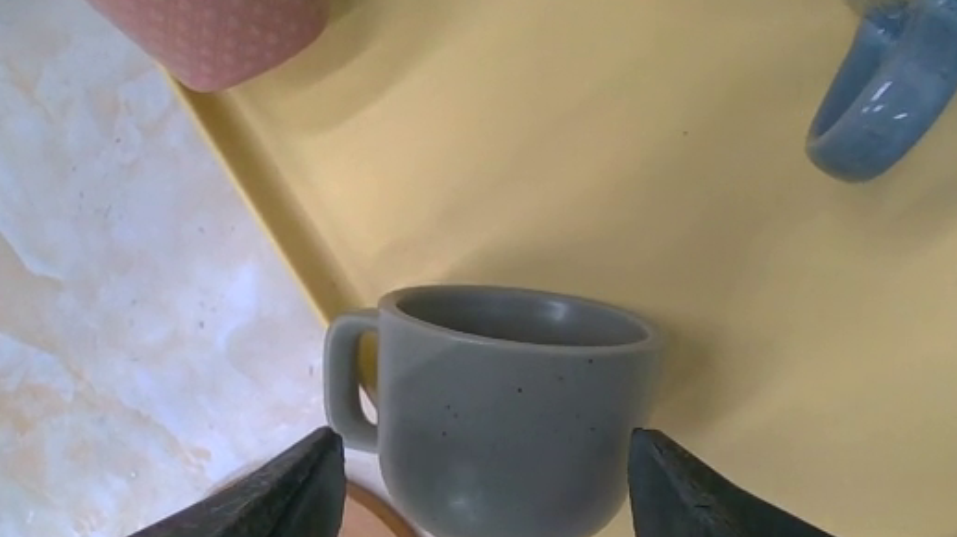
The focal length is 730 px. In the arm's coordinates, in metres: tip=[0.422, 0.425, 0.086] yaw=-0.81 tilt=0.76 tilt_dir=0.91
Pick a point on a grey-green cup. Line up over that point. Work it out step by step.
Grey-green cup: at (513, 393)
Where the gripper would land: (488, 428)
Gap right in the image ≈ 0.005 m
Gap up in the image ≈ 0.009 m
Image right, in the arm's axes = (cos(yaw), sin(yaw)) = (cos(-0.81), sin(-0.81)) = (0.689, -0.724)
Image up, in the arm's axes = (-sin(yaw), cos(yaw)) = (0.724, 0.689)
Move = gap right × image right + gap up × image up = 0.005 × (0.689, -0.724) + 0.009 × (0.724, 0.689) = (0.010, 0.003) m
Goal = tip + move = (0.422, 0.425) + (0.010, 0.003) = (0.432, 0.428) m
Length of the move = √(0.010² + 0.003²) = 0.010 m
Lined up before the move (within 0.02 m)? 0.010 < 0.02, so yes
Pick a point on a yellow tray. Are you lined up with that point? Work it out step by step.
Yellow tray: at (558, 91)
Where the gripper would land: (488, 428)
Gap right in the image ≈ 0.010 m
Gap up in the image ≈ 0.079 m
Image right, in the arm's axes = (cos(yaw), sin(yaw)) = (cos(-0.81), sin(-0.81)) = (0.689, -0.724)
Image up, in the arm's axes = (-sin(yaw), cos(yaw)) = (0.724, 0.689)
Move = gap right × image right + gap up × image up = 0.010 × (0.689, -0.724) + 0.079 × (0.724, 0.689) = (0.064, 0.047) m
Goal = tip + move = (0.422, 0.425) + (0.064, 0.047) = (0.486, 0.472) m
Length of the move = √(0.064² + 0.047²) = 0.079 m
Lined up (within 0.02 m)? 0.079 ≥ 0.02, so no
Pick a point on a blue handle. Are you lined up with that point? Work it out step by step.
Blue handle: at (911, 54)
Where the gripper would land: (488, 428)
Gap right in the image ≈ 0.073 m
Gap up in the image ≈ 0.070 m
Image right, in the arm's axes = (cos(yaw), sin(yaw)) = (cos(-0.81), sin(-0.81)) = (0.689, -0.724)
Image up, in the arm's axes = (-sin(yaw), cos(yaw)) = (0.724, 0.689)
Move = gap right × image right + gap up × image up = 0.073 × (0.689, -0.724) + 0.070 × (0.724, 0.689) = (0.101, -0.005) m
Goal = tip + move = (0.422, 0.425) + (0.101, -0.005) = (0.523, 0.420) m
Length of the move = √(0.101² + (-0.005)²) = 0.101 m
Lined up (within 0.02 m)? 0.101 ≥ 0.02, so no
